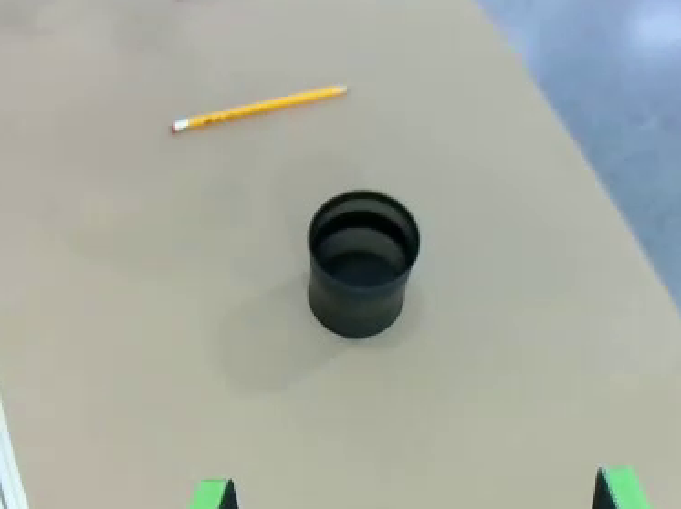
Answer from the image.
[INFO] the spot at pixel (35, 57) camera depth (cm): 69.1
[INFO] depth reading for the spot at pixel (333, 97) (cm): 66.9
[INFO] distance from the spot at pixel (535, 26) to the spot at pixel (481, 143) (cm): 167.1
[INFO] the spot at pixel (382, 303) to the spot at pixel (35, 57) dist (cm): 50.7
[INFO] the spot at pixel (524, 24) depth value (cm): 209.1
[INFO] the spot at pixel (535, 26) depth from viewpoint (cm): 209.2
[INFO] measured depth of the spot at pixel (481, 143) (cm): 64.7
